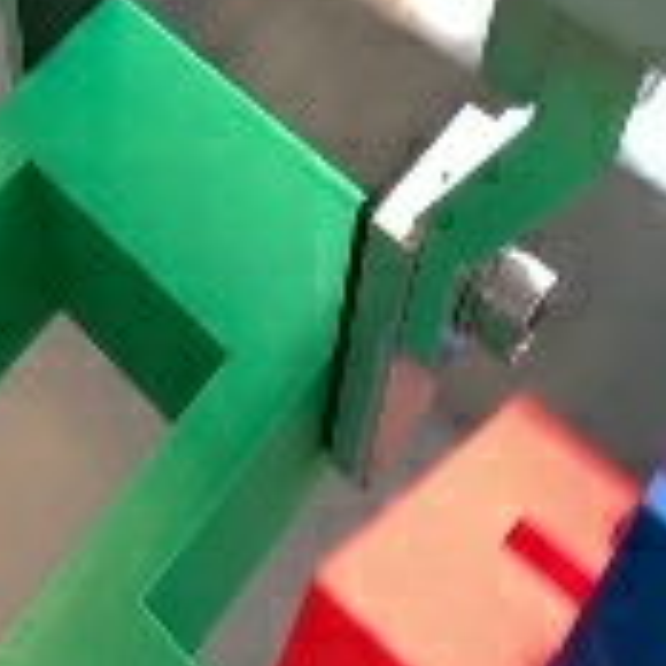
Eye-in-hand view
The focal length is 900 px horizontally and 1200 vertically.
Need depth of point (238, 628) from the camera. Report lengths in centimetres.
~32.1 centimetres

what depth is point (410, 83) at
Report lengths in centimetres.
~57.9 centimetres

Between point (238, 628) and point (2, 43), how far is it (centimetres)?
~27.6 centimetres

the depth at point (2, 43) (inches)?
~18.1 inches

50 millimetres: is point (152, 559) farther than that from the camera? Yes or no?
yes

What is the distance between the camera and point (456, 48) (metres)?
~0.574 metres

